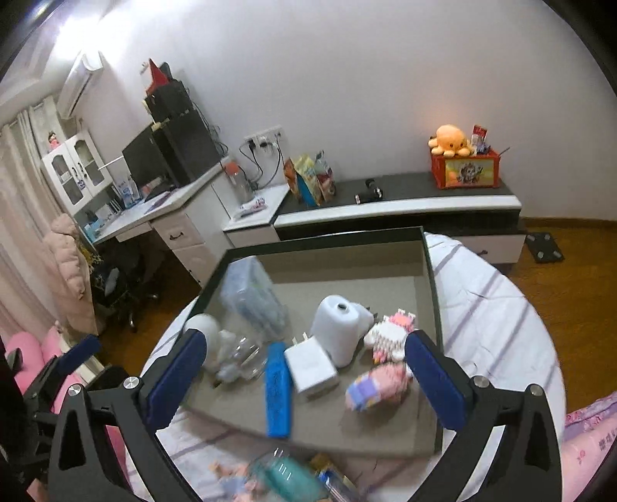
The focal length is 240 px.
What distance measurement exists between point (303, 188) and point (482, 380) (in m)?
1.09

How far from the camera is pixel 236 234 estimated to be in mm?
1199

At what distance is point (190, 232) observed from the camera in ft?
3.48

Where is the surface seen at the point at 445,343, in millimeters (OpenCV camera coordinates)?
(139, 77, 195)

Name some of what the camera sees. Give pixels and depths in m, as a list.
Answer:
- low cabinet (397,209): 0.894 m
- white charger (311,367): 0.205 m
- blue case (278,390): 0.206 m

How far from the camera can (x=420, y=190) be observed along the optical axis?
0.94m

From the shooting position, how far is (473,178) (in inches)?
31.76

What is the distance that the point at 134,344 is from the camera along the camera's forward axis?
143.8 cm

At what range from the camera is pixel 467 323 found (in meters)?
0.20

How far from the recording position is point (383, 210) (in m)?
0.91

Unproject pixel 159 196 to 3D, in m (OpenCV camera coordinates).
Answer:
(-0.910, -0.432, 1.255)

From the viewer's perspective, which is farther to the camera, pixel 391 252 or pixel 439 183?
pixel 439 183

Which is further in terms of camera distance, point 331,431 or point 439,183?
point 439,183

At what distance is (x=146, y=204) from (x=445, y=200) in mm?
1691

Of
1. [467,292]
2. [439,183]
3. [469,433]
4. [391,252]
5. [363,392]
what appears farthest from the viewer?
[439,183]

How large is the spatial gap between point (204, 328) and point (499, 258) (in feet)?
3.97

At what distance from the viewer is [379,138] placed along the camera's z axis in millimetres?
1022

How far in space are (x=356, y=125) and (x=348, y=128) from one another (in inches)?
1.75
